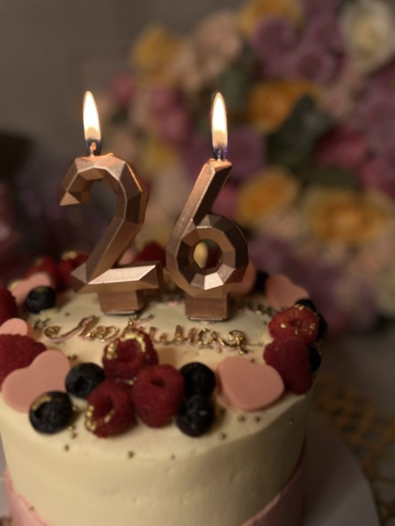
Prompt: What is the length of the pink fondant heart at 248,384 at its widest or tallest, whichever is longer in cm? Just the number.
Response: 2.7

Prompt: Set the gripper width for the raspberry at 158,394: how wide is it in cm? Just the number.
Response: 1.9

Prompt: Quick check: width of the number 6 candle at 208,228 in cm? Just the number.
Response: 2.9

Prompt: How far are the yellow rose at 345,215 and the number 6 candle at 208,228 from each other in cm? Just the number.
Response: 19.7

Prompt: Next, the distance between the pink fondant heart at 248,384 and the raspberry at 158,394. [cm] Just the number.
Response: 3.8

